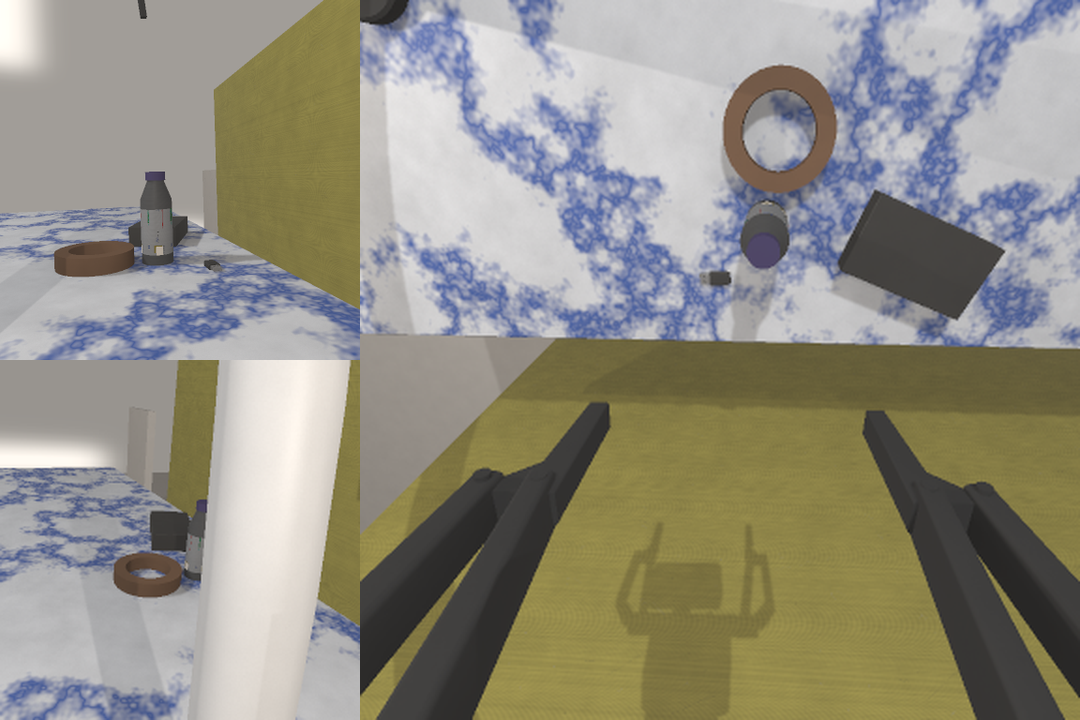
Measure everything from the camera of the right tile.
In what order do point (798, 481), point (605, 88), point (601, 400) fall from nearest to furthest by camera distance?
point (605, 88) → point (798, 481) → point (601, 400)

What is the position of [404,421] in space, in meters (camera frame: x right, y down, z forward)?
(-1.259, 0.245, 1.895)

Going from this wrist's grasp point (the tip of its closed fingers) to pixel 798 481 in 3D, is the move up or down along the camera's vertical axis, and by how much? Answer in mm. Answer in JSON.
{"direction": "down", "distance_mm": 176}

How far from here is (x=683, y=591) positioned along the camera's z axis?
22.46 inches

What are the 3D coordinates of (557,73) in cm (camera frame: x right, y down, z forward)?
(-16.3, -29.2, 47.2)

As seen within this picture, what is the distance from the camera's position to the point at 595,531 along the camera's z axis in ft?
2.173

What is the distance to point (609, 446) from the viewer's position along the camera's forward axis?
2.725 ft

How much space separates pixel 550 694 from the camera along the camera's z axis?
0.478m

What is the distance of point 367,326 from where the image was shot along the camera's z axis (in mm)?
647

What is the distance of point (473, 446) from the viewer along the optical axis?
2.785 ft

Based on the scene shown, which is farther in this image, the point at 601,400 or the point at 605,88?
the point at 601,400

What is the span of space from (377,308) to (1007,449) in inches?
39.55

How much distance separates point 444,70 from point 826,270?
0.455 metres

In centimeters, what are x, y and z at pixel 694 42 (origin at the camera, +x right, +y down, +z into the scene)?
(-2.3, -31.0, 44.3)

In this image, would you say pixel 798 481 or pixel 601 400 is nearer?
pixel 798 481

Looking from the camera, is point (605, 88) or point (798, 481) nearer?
point (605, 88)

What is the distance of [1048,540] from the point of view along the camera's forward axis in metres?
0.603

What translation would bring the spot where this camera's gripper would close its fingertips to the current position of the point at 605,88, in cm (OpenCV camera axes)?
(-12.4, -30.1, 30.3)

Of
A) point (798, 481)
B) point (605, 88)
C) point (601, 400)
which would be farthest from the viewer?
point (601, 400)

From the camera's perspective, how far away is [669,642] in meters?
0.516

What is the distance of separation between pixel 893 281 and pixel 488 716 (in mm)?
613

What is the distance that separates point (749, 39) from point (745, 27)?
0.011 metres

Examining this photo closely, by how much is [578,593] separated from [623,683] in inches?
5.14

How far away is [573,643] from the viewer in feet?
1.713

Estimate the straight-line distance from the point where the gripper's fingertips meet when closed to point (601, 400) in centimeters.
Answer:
84.3

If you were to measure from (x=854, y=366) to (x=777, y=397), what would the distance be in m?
0.235
